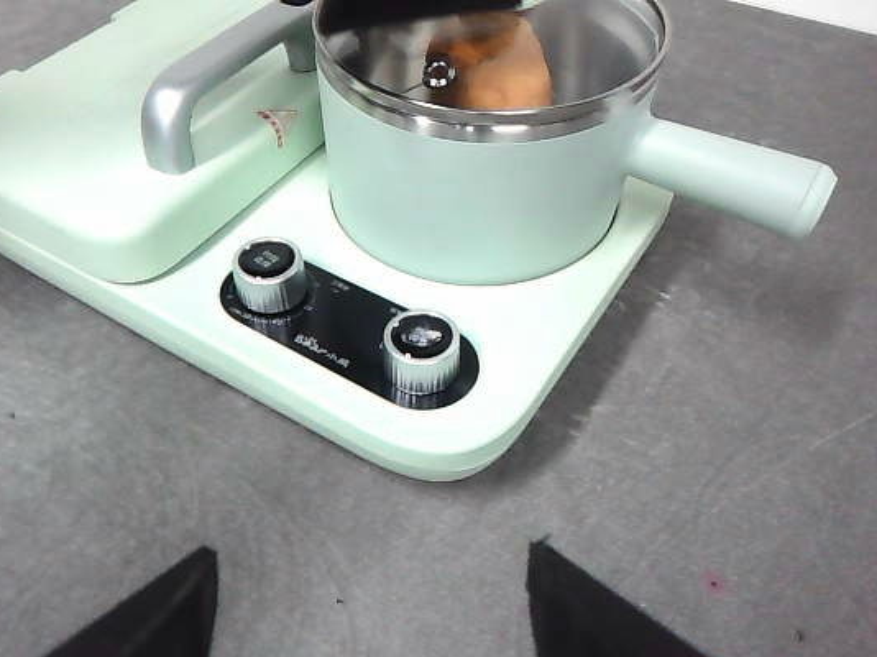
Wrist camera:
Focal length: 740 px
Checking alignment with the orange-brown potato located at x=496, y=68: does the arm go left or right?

Right

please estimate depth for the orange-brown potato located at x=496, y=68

About 33.2 centimeters

